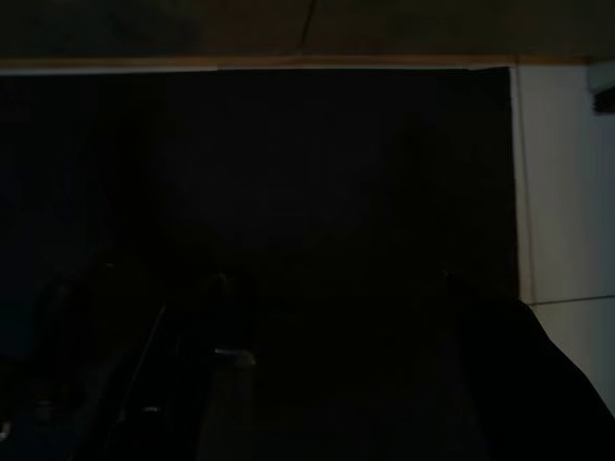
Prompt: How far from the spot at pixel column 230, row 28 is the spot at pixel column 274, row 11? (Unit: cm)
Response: That's roughly 6.5 centimeters.

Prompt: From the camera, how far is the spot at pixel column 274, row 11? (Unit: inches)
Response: Close to 18.9 inches.

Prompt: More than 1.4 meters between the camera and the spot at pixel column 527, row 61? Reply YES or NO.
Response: NO

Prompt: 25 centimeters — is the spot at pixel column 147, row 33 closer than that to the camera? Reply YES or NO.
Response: NO

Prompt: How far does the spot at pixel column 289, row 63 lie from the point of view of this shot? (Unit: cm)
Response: Roughly 65.5 centimeters.

